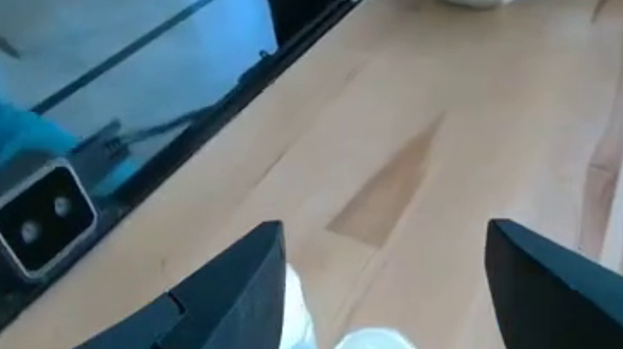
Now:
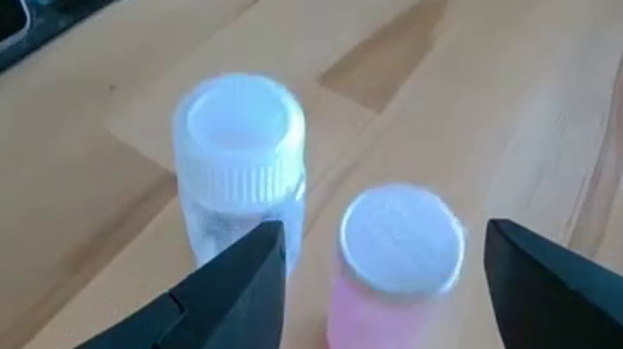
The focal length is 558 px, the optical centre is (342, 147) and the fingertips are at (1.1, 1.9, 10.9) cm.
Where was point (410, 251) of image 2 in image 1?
out of view
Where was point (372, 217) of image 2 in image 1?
out of view
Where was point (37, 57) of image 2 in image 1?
[103, 243]
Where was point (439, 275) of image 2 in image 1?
out of view
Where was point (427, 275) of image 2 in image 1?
out of view
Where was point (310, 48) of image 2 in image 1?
[320, 200]
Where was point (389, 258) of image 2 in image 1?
out of view
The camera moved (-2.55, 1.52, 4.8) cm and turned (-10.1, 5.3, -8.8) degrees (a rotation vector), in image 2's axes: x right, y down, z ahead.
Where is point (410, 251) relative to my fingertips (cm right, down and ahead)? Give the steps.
In image 1: out of view, so can't triangulate
Estimated depth ≈ 11.4 cm
Right of the camera = (x - centre x) × depth / focal length = (410 - 342) × 11.4 / 558 = 1.4 cm
Down from the camera = (y - centre y) × depth / focal length = (251 - 147) × 11.4 / 558 = 2.1 cm
From the fingertips = (right, down, depth) - fingertips = (1.4, 2.1, 11.4) - (1.1, 1.9, 10.9) = (0.3, 0.2, 0.5) cm
Between the fingers? yes
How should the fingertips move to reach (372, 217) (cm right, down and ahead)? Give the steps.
In image 1: out of view, so can't triangulate
Estimated depth ≈ 11.8 cm
Right of the camera = (x - centre x) × depth / focal length = (372 - 342) × 11.8 / 558 = 0.6 cm
Down from the camera = (y - centre y) × depth / focal length = (217 - 147) × 11.8 / 558 = 1.5 cm
From the fingertips = (right, down, depth) - fingertips = (0.6, 1.5, 11.8) - (1.1, 1.9, 10.9) = (-0.5, -0.4, 0.9) cm
Between the fingers? maybe
